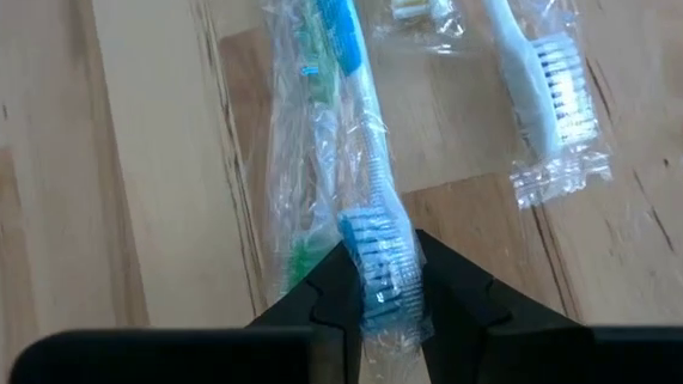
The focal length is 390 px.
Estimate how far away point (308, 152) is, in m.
0.109
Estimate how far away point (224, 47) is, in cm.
11.8
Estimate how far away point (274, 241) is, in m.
0.112
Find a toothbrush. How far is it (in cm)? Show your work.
Pixel: (542, 61)
Opposite edges: (503, 63), (574, 43)
Size in the image = sqrt((574 - 503)**2 + (63 - 43)**2) = 74 px
Actual size ~ 1.9 cm
Depth = focal length * actual size / size in the image = 390 * 1.9 / 74 = 10.0 cm
